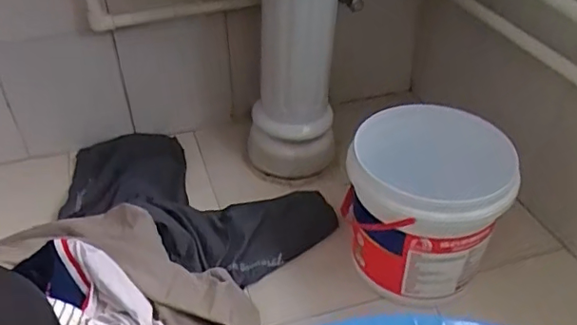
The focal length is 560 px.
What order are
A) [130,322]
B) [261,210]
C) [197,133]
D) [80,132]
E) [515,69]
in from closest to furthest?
[130,322]
[261,210]
[197,133]
[80,132]
[515,69]

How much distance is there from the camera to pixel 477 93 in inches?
66.29

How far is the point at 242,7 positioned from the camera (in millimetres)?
1177

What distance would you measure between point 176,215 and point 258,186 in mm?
257

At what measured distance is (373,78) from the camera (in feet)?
5.29

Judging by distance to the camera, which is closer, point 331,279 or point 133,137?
point 331,279

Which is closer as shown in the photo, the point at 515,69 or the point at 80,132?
the point at 80,132

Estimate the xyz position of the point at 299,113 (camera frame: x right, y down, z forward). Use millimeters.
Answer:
(24, -104, 1186)

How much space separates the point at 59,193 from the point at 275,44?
1.881 feet

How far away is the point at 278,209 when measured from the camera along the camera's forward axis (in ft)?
3.80

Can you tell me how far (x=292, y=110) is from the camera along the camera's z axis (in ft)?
3.88

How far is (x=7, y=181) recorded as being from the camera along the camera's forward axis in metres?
1.21

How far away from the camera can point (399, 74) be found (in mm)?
1612

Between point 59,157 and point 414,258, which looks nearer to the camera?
point 414,258

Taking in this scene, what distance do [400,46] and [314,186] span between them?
1.759 feet

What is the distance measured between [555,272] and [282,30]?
0.68m

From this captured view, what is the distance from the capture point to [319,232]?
111.8 centimetres

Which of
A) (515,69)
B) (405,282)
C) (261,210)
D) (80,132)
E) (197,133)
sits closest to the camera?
(405,282)

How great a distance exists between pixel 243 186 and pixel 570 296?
68.1 cm

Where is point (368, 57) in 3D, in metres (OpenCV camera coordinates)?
(0.221, -0.292, 1.553)

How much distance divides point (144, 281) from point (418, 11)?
0.94 m

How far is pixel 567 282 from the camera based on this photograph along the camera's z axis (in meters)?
1.04

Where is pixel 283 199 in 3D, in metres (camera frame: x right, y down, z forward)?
(-0.010, 0.077, 1.186)
